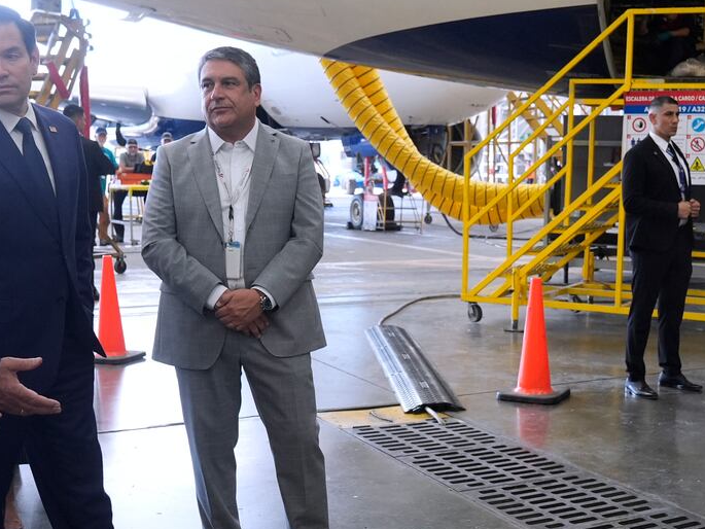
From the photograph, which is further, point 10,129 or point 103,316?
point 103,316

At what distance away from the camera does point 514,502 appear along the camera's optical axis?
4107 mm

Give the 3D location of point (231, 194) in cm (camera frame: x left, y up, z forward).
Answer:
(38, 22, 337)

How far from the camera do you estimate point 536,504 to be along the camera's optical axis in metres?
4.09

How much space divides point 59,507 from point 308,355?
848mm

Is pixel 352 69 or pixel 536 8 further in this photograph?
pixel 352 69

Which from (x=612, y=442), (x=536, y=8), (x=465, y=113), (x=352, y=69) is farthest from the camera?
(x=465, y=113)

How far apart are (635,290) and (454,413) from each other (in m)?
1.40

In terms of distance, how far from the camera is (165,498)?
14.1 feet

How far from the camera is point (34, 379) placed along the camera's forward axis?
2.91 meters

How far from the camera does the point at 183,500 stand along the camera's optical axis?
4269 mm

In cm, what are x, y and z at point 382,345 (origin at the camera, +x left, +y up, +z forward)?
(-23, -60, 749)

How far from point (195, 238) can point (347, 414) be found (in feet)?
8.31

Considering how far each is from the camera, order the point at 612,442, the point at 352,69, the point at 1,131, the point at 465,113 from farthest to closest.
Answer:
the point at 465,113 > the point at 352,69 > the point at 612,442 > the point at 1,131

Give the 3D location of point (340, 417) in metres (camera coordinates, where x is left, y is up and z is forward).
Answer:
(0.06, -0.84, 5.59)

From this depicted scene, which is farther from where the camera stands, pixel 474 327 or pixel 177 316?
pixel 474 327

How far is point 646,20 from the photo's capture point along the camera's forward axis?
8.04 meters

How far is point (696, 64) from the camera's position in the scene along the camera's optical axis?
7.70 m

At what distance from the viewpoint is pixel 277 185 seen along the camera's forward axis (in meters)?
3.35

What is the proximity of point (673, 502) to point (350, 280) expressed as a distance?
810 cm

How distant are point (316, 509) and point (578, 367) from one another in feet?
12.8

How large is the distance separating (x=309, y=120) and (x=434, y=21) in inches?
636

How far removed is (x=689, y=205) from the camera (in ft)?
19.1
